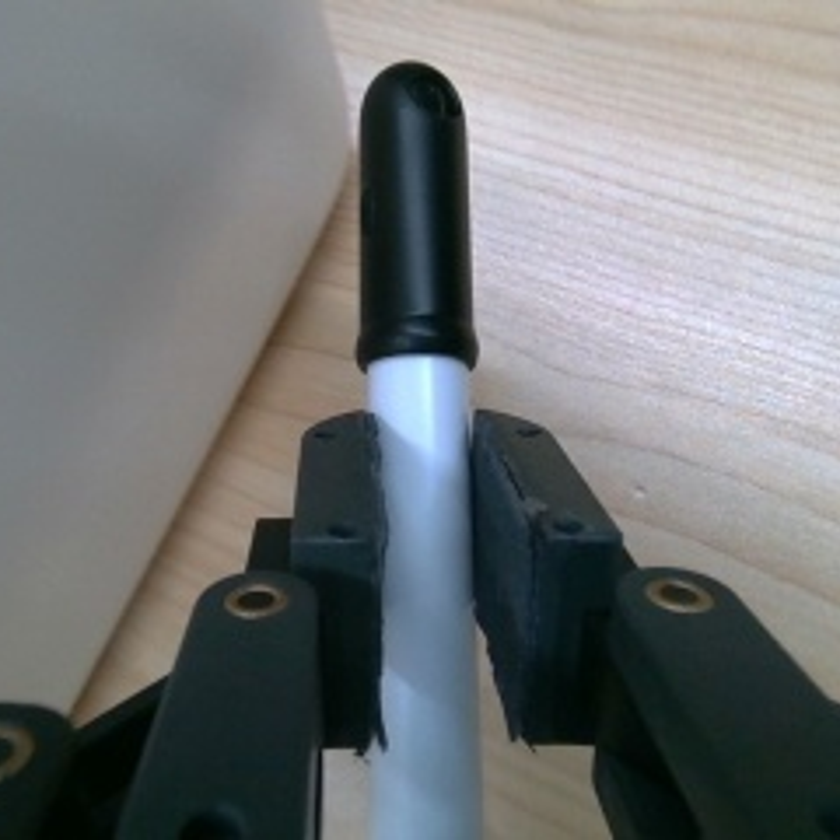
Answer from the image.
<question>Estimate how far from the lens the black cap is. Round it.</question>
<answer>4 inches</answer>
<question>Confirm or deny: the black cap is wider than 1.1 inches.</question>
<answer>no</answer>
